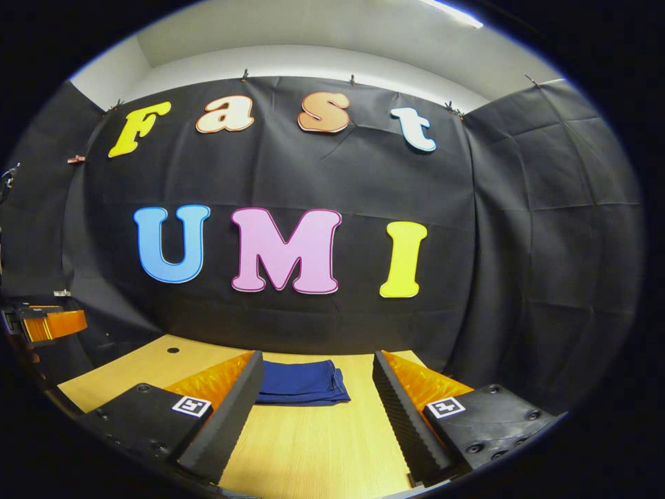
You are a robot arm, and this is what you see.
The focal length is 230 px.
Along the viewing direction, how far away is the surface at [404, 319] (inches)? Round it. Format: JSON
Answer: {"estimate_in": 30}
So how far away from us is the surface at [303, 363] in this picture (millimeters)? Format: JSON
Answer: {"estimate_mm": 698}
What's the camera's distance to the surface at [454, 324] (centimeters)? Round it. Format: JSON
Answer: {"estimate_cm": 80}
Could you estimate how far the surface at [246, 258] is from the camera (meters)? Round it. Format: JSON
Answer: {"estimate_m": 0.69}
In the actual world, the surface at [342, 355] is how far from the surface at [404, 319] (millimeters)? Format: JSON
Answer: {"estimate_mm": 286}
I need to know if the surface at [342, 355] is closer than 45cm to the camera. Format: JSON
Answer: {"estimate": false}
